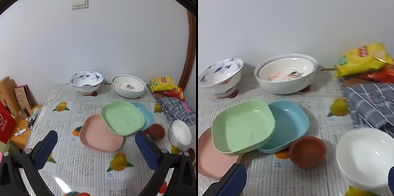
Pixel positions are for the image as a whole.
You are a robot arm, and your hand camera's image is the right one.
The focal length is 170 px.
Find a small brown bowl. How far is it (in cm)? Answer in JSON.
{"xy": [308, 151], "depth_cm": 33.8}
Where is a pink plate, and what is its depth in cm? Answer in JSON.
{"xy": [209, 158], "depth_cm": 33.5}
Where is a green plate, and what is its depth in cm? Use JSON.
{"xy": [244, 126], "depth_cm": 36.4}
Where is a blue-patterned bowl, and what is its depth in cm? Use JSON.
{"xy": [220, 75], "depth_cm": 54.9}
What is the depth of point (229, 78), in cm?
44.7
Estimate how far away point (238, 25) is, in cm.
48.2
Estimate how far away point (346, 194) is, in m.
0.28
